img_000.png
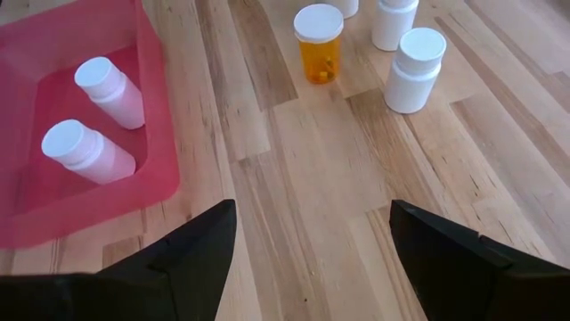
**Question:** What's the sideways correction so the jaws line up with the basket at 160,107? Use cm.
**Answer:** Left: 14.4 centimetres.

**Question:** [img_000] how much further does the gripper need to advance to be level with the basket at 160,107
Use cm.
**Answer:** Around 19.9 centimetres.

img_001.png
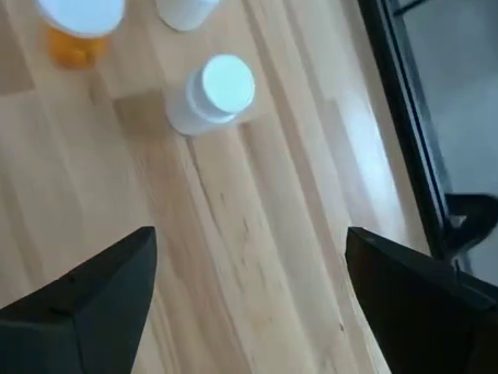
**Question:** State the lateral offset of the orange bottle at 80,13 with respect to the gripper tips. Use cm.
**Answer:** Left: 8.5 centimetres.

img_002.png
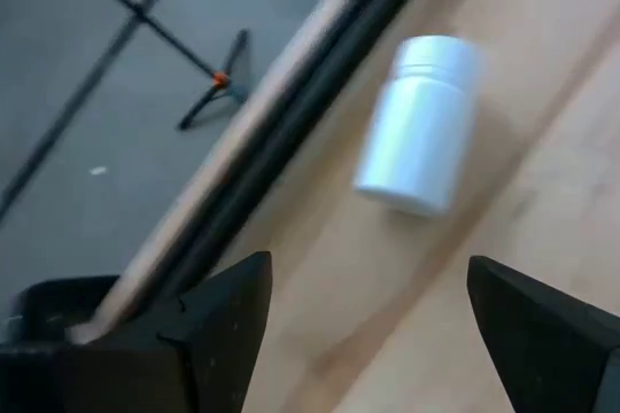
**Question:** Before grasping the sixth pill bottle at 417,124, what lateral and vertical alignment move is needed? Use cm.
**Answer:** Right: 1.9 centimetres / up: 3.7 centimetres.

